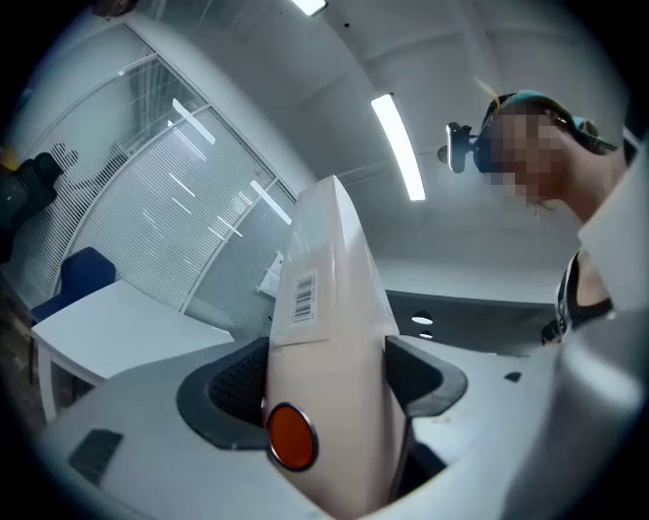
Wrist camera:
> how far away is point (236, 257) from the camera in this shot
1273 millimeters or so.
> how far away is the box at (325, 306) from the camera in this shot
98 millimeters or so.
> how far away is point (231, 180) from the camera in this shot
1179 millimeters or so.
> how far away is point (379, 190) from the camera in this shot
2372 millimeters or so.
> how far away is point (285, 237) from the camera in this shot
1662 millimeters or so.
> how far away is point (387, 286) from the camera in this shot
2302 millimeters or so.
